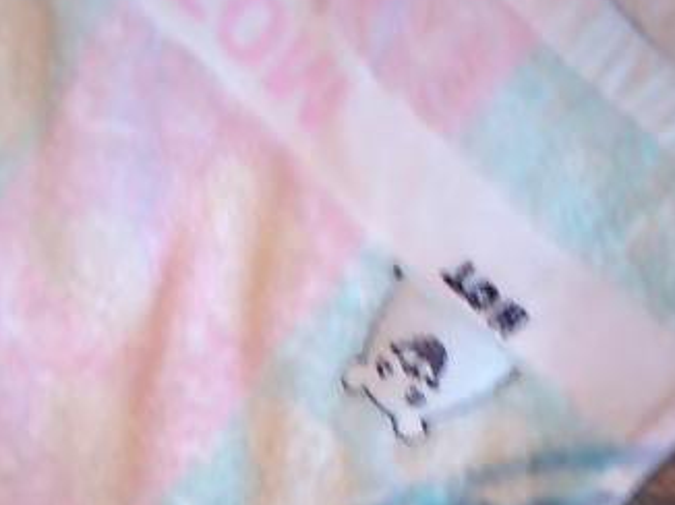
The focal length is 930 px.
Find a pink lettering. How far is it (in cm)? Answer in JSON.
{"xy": [253, 23], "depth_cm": 21.8}
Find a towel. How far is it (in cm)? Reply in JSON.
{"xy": [257, 218], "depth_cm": 21.6}
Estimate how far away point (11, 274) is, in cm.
23.4
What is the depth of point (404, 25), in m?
0.212
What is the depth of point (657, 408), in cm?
19.6
